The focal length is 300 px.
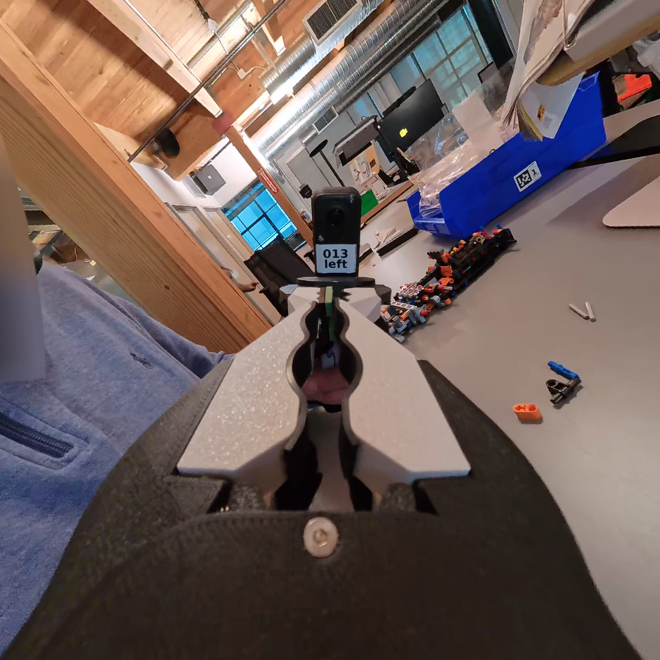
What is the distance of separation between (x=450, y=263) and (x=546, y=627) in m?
0.437

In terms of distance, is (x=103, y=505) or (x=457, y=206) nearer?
(x=103, y=505)

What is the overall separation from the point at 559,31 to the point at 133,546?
1.486ft

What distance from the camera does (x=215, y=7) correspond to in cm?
337.4

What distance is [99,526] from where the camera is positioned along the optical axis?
5.3 cm

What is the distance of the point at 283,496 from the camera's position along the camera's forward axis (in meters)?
0.280

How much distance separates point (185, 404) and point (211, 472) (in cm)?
2.3

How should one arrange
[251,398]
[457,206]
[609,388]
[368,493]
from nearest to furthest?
[251,398]
[609,388]
[368,493]
[457,206]

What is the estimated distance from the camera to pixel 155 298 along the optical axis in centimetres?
74.6

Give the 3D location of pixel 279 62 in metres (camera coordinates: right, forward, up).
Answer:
(-0.659, 3.889, 3.481)

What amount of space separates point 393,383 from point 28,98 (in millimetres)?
942

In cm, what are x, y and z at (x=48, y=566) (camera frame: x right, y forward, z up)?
(-14.4, 14.8, -12.1)

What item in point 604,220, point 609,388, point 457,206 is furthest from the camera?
point 457,206

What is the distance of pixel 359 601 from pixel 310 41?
526.7 cm

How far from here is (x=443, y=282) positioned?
43.0cm

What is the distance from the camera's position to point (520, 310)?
0.311 m

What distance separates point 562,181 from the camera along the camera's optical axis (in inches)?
19.35

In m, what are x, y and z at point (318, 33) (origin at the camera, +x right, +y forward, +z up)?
(-0.148, 3.762, 3.719)

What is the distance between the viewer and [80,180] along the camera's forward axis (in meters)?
0.646

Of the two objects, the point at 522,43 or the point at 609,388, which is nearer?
the point at 609,388

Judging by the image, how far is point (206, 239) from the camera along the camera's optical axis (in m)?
4.779

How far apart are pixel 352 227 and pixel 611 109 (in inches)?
31.04

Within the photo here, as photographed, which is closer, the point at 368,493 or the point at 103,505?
the point at 103,505
